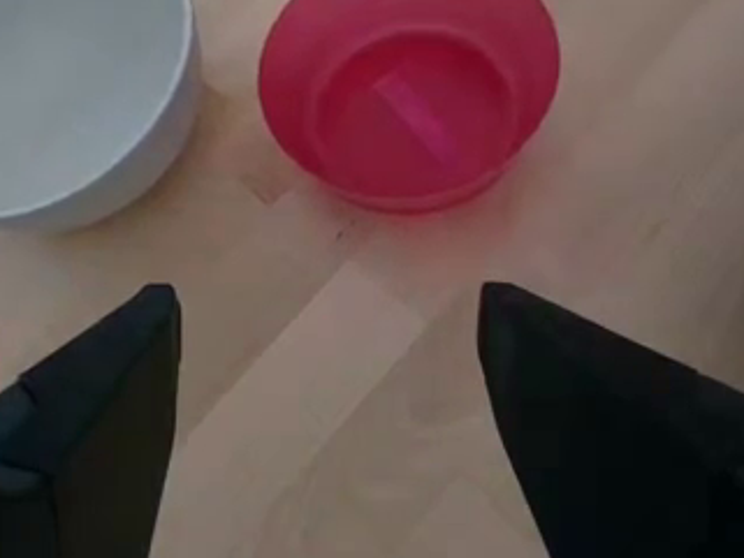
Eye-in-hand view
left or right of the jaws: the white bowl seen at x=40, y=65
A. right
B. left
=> B.
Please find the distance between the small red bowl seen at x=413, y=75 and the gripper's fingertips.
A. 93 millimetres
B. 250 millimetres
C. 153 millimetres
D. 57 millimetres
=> B.
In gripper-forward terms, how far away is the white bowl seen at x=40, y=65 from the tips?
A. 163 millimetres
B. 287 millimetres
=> B.
